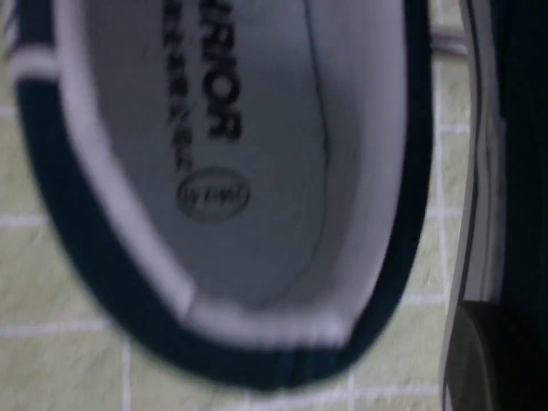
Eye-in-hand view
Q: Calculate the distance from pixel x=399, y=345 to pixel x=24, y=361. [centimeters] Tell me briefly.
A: Approximately 15.9 centimetres.
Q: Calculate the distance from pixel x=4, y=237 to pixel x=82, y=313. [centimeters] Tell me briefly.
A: Approximately 4.0 centimetres.
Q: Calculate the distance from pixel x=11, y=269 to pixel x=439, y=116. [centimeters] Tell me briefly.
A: Approximately 20.0 centimetres.
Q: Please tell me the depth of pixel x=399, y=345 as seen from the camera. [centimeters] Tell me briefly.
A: It's 24.1 centimetres away.
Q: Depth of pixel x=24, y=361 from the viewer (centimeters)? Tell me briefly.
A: Around 20.0 centimetres.
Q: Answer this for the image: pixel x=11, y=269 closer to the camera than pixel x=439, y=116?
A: Yes
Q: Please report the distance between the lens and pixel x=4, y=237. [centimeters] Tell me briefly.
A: Depth: 19.9 centimetres.
